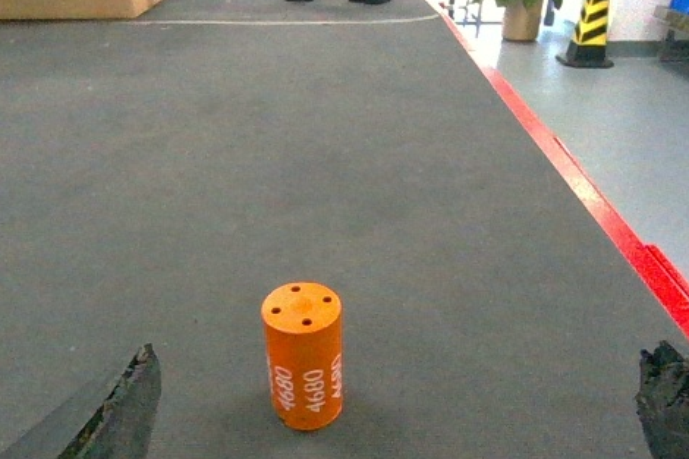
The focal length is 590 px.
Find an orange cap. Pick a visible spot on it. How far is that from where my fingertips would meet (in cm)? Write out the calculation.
Where the fingertips would meet: pixel (385, 399), depth: about 10.1 cm
Orange cap: pixel (301, 355), depth: about 31.3 cm
Forward = object depth - fingertip depth = 31.3 - 10.1 = 21.2 cm
Right of the fingertips: about -2.6 cm
Down from the fingertips: about 2.5 cm
Total distance = sqrt(forward^2 + right^2 + down^2) = sqrt(21.2^2 + (-2.6)^2 + 2.5^2) = 21.5 cm
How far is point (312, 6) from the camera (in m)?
1.493
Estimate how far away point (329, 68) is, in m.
1.014
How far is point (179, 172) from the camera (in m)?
0.667
